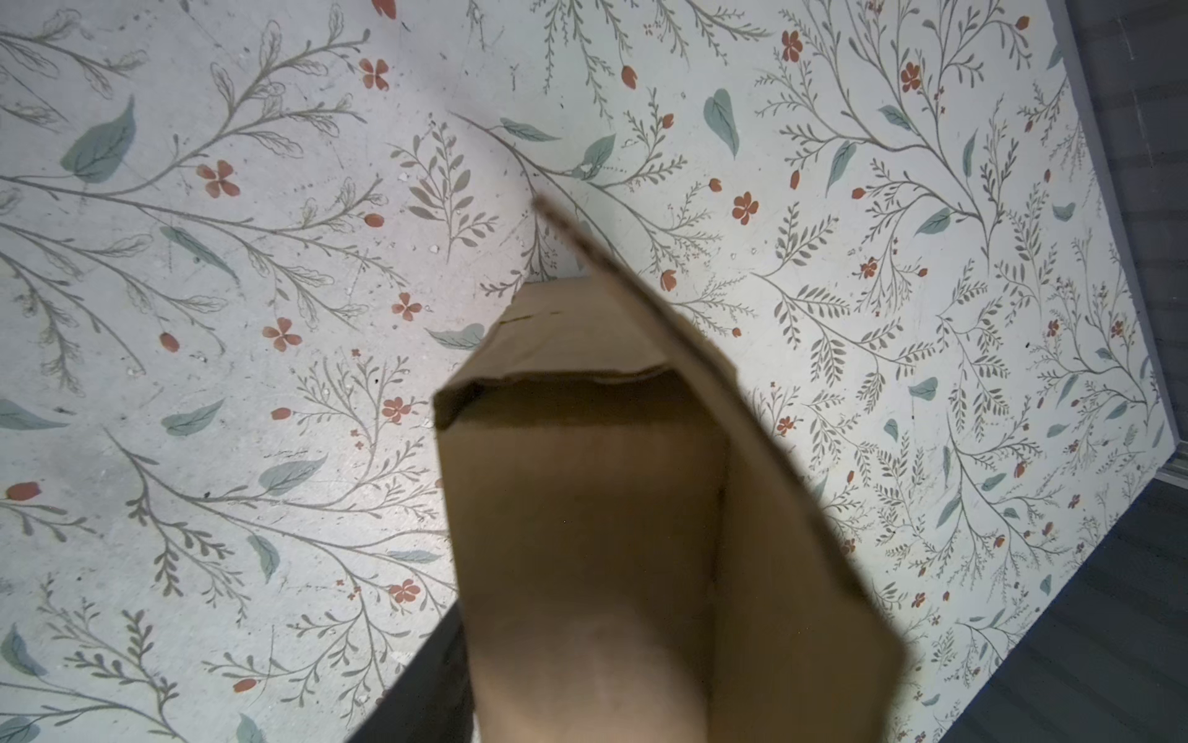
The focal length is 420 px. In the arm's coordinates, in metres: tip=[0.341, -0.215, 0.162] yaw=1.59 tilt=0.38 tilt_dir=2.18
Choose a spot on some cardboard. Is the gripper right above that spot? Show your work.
Cardboard: at (744, 636)
Spot straight below the gripper: (505, 400)
Gap right in the image: about 0.019 m
Gap up in the image: about 0.013 m, ignoring height (the point only appears below the landing spot because of the viewpoint)
Image right, in the arm's axes = (cos(yaw), sin(yaw)) = (cos(1.59), sin(1.59)) = (-0.019, 1.000)
Image up, in the arm's axes = (-sin(yaw), cos(yaw)) = (-1.000, -0.019)
Move = gap right * image right + gap up * image up = 0.019 * (-0.019, 1.000) + 0.013 * (-1.000, -0.019) = (-0.013, 0.019) m
Target = tip + move = (0.341, -0.215) + (-0.013, 0.019) = (0.328, -0.196) m
Distance to move = sqrt((-0.013)^2 + 0.019^2) = 0.023 m
Lined up (within 0.02 m)? 0.023 >= 0.02, so no
